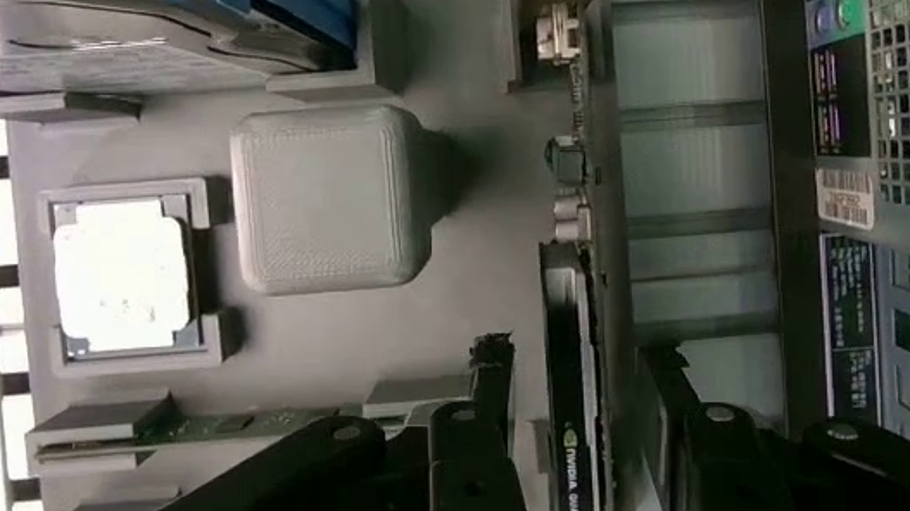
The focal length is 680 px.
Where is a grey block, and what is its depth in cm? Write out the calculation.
Location: (337, 197)
Opposite edges: (328, 110), (343, 289)
Size in pixels = sqrt((343 - 328)^2 + (289 - 110)^2) = 180 px
True size ≈ 2.8 cm
Distance = focal length * true size / size in pixels = 680 * 2.8 / 180 = 10.6 cm
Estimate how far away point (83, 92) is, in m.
0.21
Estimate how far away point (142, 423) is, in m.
0.22
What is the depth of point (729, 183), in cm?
25.0
